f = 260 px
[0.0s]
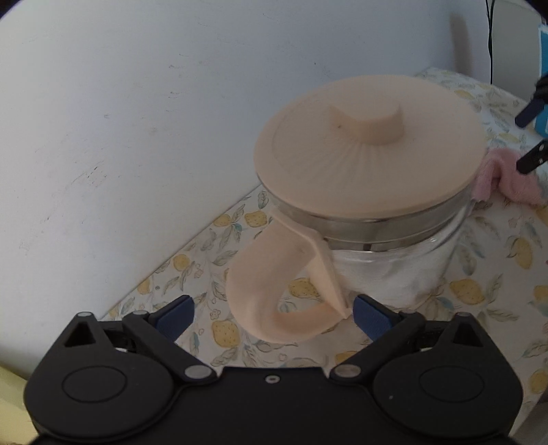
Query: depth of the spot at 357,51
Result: about 36.6 cm
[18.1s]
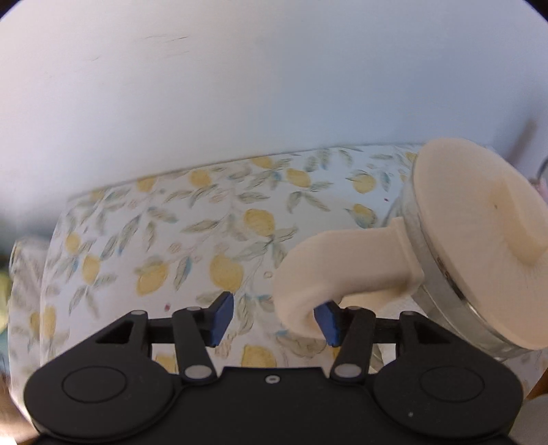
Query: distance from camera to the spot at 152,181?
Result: about 35.0 cm
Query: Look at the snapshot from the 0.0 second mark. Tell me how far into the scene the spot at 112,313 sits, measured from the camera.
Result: about 39.0 cm
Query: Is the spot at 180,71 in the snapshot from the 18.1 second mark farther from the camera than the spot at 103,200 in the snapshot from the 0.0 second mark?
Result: no
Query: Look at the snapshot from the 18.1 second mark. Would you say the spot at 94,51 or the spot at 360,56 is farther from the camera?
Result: the spot at 360,56
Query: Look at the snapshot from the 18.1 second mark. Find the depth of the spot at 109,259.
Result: about 27.3 cm
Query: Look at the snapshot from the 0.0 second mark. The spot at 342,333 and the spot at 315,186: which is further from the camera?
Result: the spot at 342,333
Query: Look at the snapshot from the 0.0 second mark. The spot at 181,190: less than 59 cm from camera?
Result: yes
